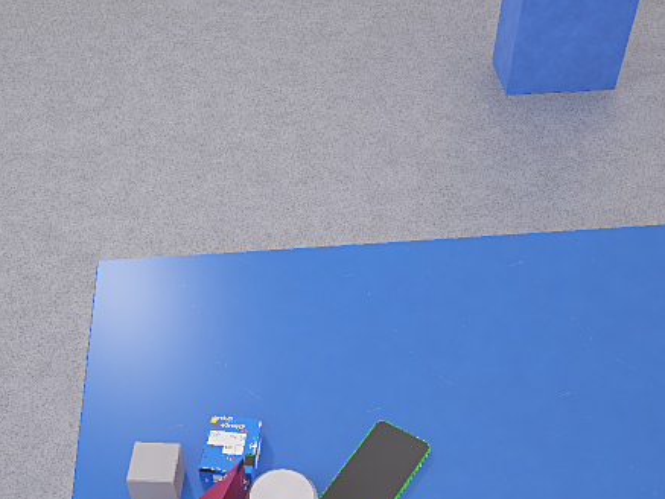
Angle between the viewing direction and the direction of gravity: 48 deg
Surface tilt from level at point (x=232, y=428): 0 deg
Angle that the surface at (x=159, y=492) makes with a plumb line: 0 deg
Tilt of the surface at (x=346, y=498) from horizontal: 0 deg
